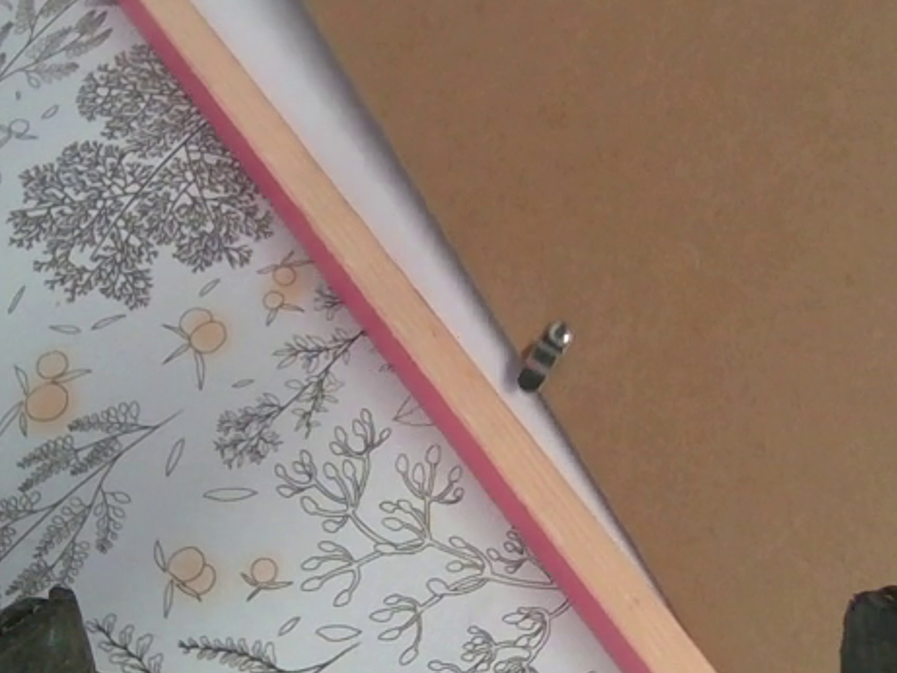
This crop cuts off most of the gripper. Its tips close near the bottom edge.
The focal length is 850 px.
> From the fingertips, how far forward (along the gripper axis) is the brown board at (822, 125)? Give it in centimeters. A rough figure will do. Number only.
19
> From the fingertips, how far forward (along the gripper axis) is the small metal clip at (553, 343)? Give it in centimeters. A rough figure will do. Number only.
15
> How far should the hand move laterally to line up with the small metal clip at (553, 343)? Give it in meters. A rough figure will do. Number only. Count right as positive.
+0.03
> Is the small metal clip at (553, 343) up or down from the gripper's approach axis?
down
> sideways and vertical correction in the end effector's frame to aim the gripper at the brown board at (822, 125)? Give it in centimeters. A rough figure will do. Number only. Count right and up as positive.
+11, +2
